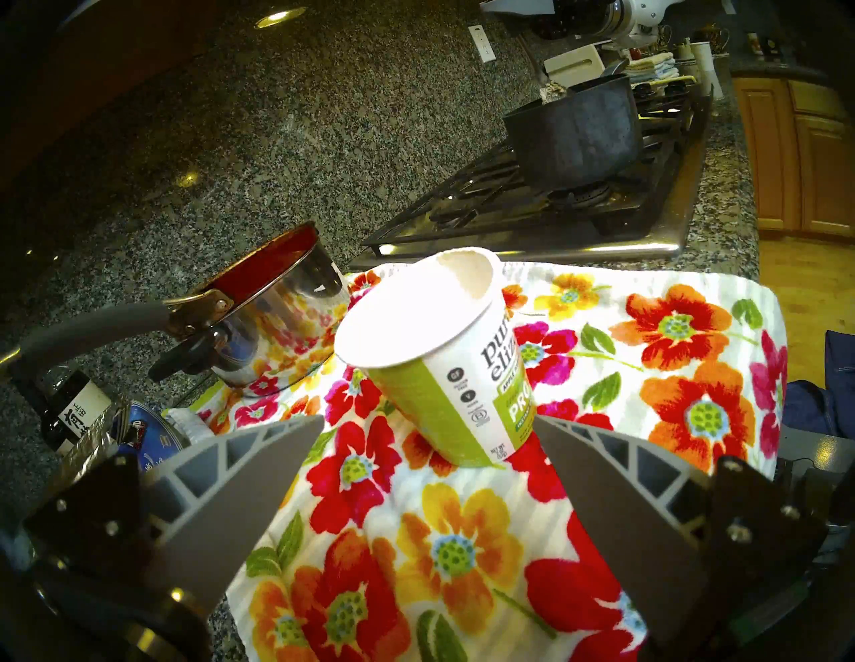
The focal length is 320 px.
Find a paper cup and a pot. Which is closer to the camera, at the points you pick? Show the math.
Paper cup: at (458, 407), depth ~ 14.0 cm
Pot: at (571, 141), depth ~ 30.2 cm
Compare the depths: 14.0 < 30.2
Answer: paper cup
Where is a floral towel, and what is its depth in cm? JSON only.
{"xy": [393, 552], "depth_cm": 15.1}
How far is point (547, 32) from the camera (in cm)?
29.9
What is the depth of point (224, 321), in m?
0.280
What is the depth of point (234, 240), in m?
0.514
